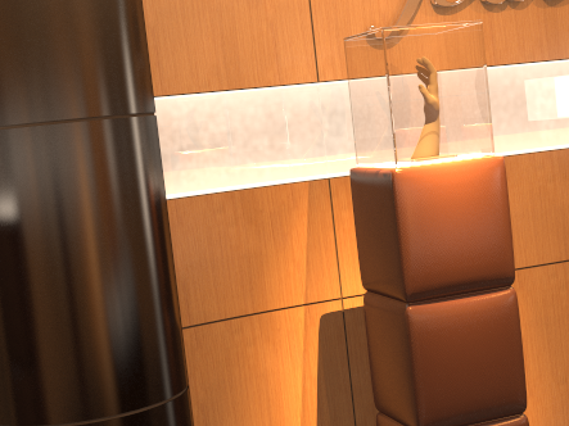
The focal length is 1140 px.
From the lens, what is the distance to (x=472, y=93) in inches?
162

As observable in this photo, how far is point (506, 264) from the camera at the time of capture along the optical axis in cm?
415

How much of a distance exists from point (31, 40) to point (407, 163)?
148cm

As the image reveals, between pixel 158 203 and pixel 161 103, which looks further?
pixel 161 103

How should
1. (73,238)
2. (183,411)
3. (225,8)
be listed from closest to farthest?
1. (73,238)
2. (183,411)
3. (225,8)

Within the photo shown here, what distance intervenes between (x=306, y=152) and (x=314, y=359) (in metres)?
0.88

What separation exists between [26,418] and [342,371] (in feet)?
6.14

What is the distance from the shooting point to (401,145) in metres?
4.05

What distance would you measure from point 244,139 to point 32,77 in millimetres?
1600

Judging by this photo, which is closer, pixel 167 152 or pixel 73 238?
pixel 73 238

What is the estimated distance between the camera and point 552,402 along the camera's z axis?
516 centimetres

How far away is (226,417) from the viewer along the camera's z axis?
15.3 ft

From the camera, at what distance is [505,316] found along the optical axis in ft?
13.6

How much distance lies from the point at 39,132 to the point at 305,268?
184 centimetres

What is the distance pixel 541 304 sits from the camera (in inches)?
202

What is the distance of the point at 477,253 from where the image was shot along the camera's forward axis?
13.5ft

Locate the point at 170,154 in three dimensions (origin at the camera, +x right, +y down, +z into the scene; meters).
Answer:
(-0.45, -0.23, 4.53)

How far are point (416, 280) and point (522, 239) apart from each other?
3.91 ft

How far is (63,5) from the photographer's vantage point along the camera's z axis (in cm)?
316

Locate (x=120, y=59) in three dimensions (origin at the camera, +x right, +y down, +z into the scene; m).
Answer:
(-0.46, -0.43, 3.27)

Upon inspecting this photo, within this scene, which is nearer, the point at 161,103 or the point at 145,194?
the point at 145,194

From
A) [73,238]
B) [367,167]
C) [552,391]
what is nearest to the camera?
[73,238]

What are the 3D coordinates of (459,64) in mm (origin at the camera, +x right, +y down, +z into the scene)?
(634, -539, 4100)
